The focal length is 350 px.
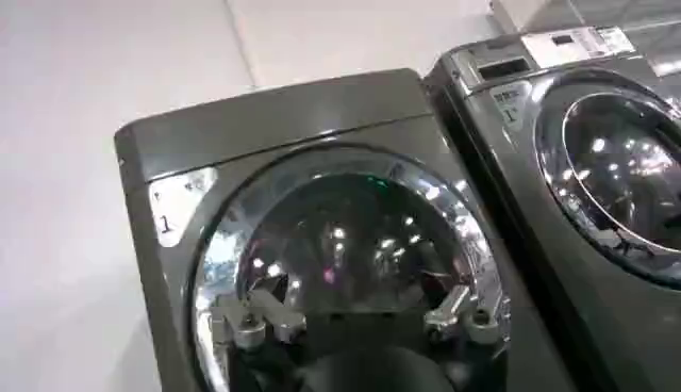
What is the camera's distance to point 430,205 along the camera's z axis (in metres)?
0.714

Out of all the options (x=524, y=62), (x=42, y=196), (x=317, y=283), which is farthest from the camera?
(x=42, y=196)

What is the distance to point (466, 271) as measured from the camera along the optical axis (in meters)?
0.683

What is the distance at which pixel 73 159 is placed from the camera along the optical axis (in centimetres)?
148.5

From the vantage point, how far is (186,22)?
1.812 meters

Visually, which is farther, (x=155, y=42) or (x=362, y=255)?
(x=155, y=42)

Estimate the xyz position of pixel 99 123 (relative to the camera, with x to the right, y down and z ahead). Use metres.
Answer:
(-1.068, -0.328, 1.558)

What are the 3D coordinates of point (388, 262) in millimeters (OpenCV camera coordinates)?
(104, 135, 718)

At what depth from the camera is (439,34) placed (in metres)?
2.051

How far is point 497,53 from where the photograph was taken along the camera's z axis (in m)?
0.956

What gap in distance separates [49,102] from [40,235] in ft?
2.005

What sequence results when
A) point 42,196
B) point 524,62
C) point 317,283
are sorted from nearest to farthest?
point 317,283, point 524,62, point 42,196

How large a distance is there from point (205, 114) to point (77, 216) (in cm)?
108.6

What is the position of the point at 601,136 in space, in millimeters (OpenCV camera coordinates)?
(728, -164, 962)

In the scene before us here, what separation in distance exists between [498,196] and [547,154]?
0.169 meters

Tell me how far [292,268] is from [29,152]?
147.1 centimetres

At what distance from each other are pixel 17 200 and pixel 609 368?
6.451 ft

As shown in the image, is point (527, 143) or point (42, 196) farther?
point (42, 196)

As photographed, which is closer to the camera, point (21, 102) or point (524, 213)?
point (524, 213)

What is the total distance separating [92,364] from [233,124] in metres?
1.139

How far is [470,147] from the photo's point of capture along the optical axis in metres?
0.896

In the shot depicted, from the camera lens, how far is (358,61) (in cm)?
190.6

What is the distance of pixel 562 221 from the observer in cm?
79.3
